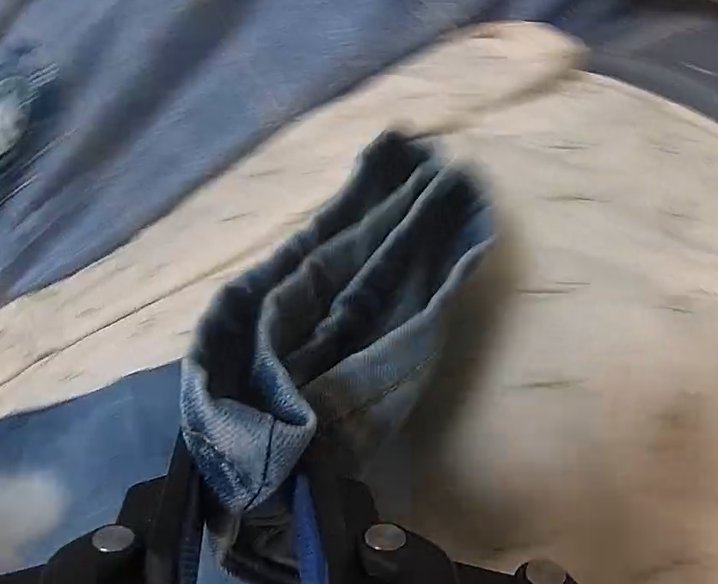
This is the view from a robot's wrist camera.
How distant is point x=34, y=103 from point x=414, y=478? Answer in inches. 16.7
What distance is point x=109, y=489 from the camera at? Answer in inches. 8.2
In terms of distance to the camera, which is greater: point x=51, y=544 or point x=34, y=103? point x=34, y=103
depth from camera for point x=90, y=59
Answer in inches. 14.7
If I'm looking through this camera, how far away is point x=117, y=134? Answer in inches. 15.3
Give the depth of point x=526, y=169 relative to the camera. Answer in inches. 9.4
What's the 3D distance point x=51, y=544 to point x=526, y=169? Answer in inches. 11.3
